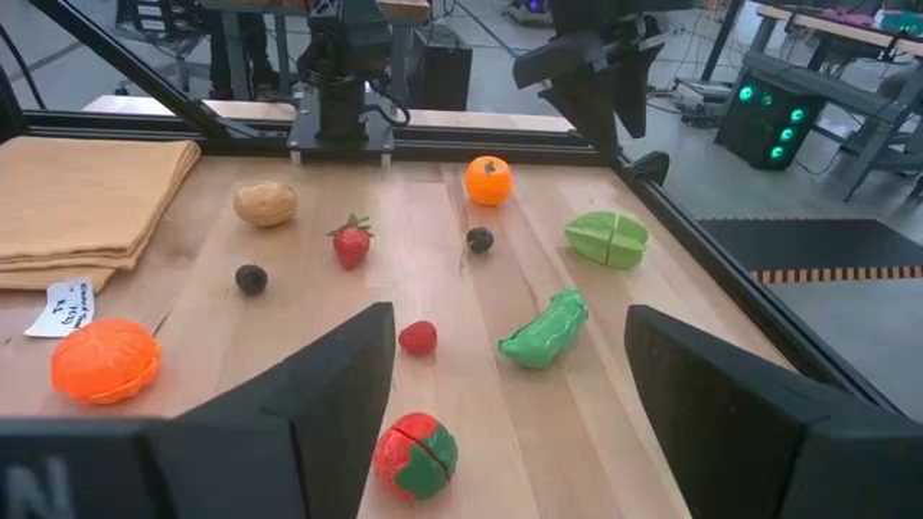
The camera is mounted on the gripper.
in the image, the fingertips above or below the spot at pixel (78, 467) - above
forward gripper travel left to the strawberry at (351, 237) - 29cm
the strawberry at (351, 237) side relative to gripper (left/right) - left
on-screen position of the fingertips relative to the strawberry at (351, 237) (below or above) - below
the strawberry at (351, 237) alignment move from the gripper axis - 10cm to the left, then 7cm down
